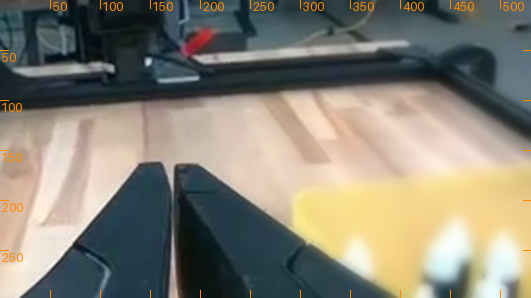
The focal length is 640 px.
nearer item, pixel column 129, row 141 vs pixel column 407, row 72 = pixel column 129, row 141
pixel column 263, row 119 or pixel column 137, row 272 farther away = pixel column 263, row 119
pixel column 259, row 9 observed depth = 5301 mm
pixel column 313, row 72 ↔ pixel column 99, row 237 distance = 756 mm
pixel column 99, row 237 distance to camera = 76 mm
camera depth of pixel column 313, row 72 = 821 mm
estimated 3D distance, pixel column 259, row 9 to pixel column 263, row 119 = 4726 mm
